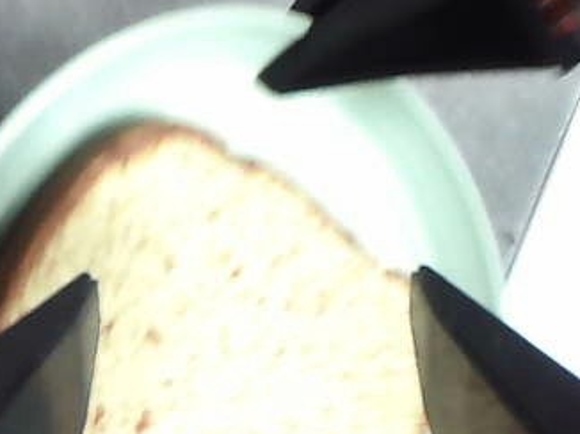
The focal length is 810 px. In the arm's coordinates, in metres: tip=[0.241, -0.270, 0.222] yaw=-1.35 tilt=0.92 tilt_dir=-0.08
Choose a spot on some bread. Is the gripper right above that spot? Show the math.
Bread: at (257, 395)
Going straight down, the gripper lands at: (142, 378)
Gap right in the picture ~ 0.028 m
Gap up in the picture ~ -0.001 m
Picture right, in the arm's axes = (cos(yaw), sin(yaw)) = (cos(-1.35), sin(-1.35)) = (0.219, -0.976)
Picture up, in the arm's axes = (-sin(yaw), cos(yaw)) = (0.976, 0.219)
Move = gap right * picture right + gap up * picture up = 0.028 * (0.219, -0.976) + (-0.001) * (0.976, 0.219) = (0.005, -0.028) m
New position = tip + move = (0.241, -0.270) + (0.005, -0.028) = (0.246, -0.298) m
Length of the move = sqrt(0.005**2 + (-0.028)**2) = 0.028 m
Lined up (within 0.02 m)? 0.028 >= 0.02, so no
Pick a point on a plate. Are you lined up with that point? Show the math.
Plate: at (369, 150)
Going straight down, the gripper lands at: (142, 378)
Gap right in the picture ~ 0.074 m
Gap up in the picture ~ 0.079 m
Picture right, in the arm's axes = (cos(yaw), sin(yaw)) = (cos(-1.35), sin(-1.35)) = (0.219, -0.976)
Picture up, in the arm's axes = (-sin(yaw), cos(yaw)) = (0.976, 0.219)
Move = gap right * picture right + gap up * picture up = 0.074 * (0.219, -0.976) + 0.079 * (0.976, 0.219) = (0.093, -0.055) m
New position = tip + move = (0.241, -0.270) + (0.093, -0.055) = (0.334, -0.325) m
Length of the move = sqrt(0.093**2 + (-0.055)**2) = 0.108 m
Lined up (within 0.02 m)? 0.108 >= 0.02, so no
